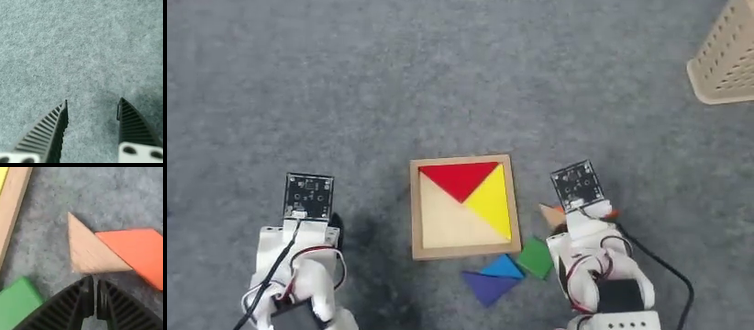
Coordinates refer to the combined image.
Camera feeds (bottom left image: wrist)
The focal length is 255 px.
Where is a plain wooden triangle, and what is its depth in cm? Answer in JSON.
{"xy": [85, 252], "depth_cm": 13.9}
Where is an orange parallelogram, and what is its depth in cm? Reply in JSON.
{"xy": [154, 258], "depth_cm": 14.5}
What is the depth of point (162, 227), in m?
0.158
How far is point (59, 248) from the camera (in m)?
0.145
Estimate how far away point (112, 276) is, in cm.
14.7
